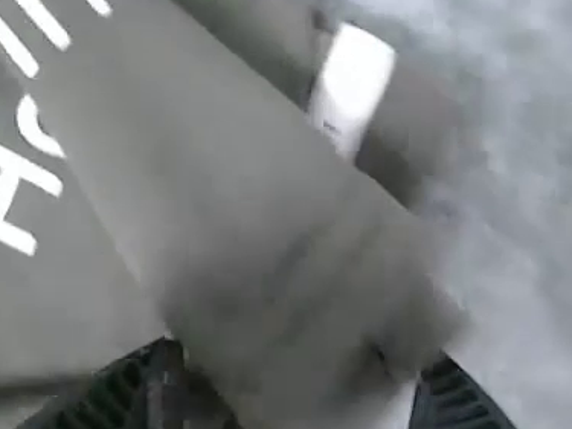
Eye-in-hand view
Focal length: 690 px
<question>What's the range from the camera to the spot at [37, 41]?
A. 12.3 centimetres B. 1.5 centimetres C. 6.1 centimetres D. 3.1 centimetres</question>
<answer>A</answer>
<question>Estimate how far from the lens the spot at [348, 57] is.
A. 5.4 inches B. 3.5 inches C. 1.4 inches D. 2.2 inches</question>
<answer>A</answer>
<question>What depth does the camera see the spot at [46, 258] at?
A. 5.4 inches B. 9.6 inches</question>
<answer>A</answer>
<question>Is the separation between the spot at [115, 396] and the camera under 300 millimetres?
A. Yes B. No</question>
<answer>A</answer>
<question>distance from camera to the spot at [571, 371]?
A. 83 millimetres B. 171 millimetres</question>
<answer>B</answer>
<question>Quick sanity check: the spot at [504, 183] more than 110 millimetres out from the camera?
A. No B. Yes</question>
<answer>B</answer>
